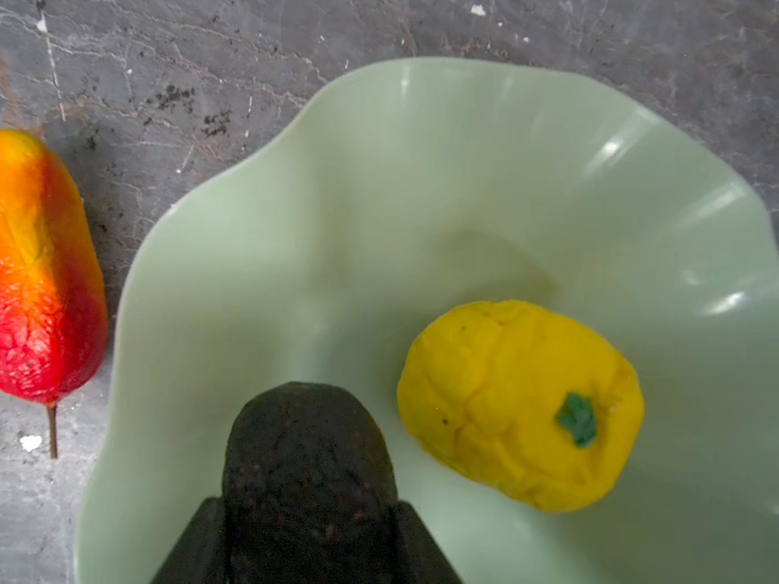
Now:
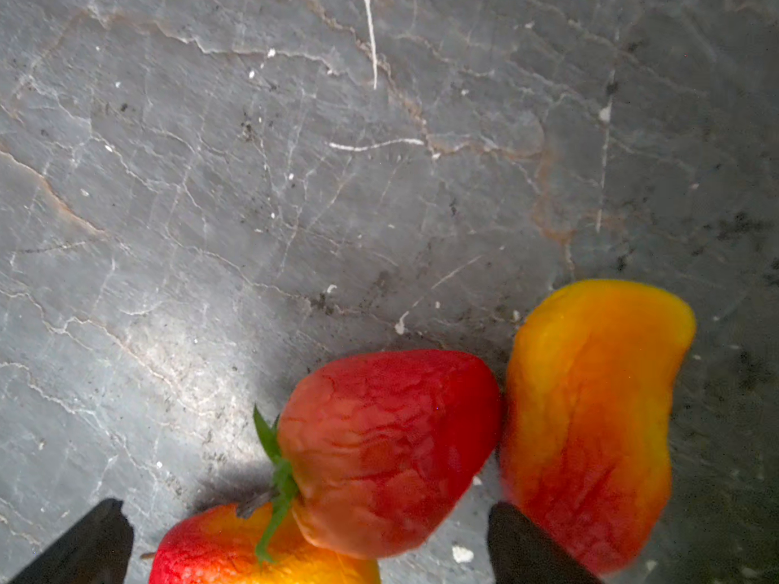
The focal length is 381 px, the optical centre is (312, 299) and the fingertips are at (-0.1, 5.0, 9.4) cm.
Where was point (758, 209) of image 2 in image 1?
[181, 81]
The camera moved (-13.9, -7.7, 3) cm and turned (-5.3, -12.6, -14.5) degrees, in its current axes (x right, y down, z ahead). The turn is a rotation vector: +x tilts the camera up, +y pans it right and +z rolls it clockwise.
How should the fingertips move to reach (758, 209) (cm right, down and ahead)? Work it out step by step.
Same point in image 1: (181, 81)
Lens distortion: small
With the camera's turn undone = (181, 81) rotated by (5.3, 12.6, 14.5) degrees = (327, 24)
Shift in x = 327 - 758 = -431 px
Pixels from centre = 327 - 312 = 15 px
Depth = (focal length * move right - pixels from centre * move ahead) / shift = (381 * (-13.9) - 15 * 3) / (-431) = (-5295.9 - 45) / (-431) = -5340.9 / (-431) = 12.4 cm
Right of the camera = (x - centre x) * depth / focal length = (758 - 312) * 12.4 / 381 = 14.5 cm
Down from the camera = (y - centre y) * depth / focal length = (209 - 299) * 12.4 / 381 = -2.9 cm
From the fingertips = (right, down, depth) - fingertips = (14.5, -2.9, 12.4) - (-0.1, 5.0, 9.4) = (14.6, -7.9, 3.0) cm
Would closing now pinch that exact spot? no
